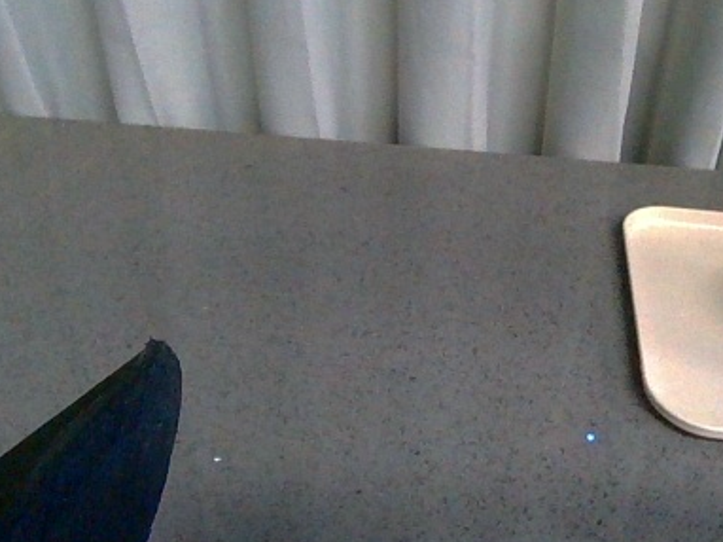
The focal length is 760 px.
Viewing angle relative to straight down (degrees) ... 55
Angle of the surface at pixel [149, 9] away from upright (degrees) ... 4
